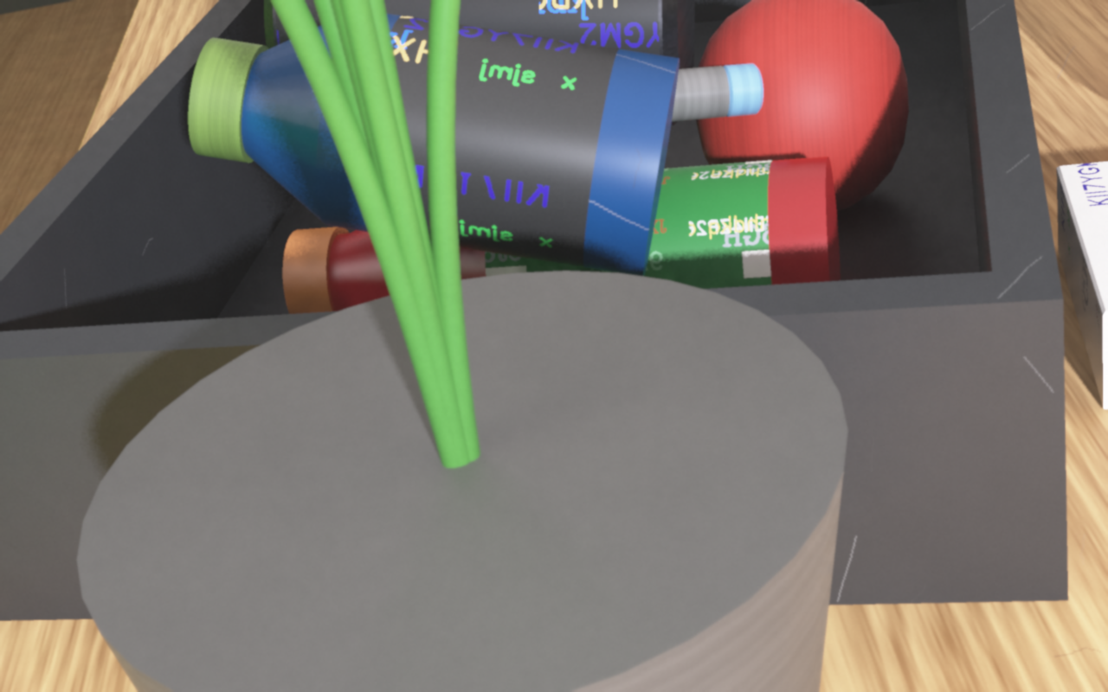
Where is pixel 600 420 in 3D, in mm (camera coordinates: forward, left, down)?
(268, -7, 12)

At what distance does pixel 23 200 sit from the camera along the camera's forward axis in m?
2.889

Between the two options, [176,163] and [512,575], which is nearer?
[512,575]

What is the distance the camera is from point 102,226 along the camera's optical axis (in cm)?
47.7

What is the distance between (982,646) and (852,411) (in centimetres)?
5.8

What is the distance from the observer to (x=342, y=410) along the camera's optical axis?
0.283 meters

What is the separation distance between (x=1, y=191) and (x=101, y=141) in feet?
8.467

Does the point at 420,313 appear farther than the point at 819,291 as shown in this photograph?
No

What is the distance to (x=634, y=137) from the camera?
1.335ft

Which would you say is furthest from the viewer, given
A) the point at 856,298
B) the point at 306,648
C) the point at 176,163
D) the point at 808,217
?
the point at 176,163

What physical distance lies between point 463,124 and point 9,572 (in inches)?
6.10

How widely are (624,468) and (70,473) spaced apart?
0.191 m

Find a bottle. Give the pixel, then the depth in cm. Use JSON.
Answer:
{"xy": [519, 137], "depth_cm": 40.8}

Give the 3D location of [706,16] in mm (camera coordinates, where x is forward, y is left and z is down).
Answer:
(704, -62, -134)

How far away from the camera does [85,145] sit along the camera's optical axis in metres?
0.495

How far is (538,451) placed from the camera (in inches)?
10.37

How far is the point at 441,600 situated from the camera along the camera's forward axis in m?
0.236

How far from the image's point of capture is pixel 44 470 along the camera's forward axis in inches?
15.86
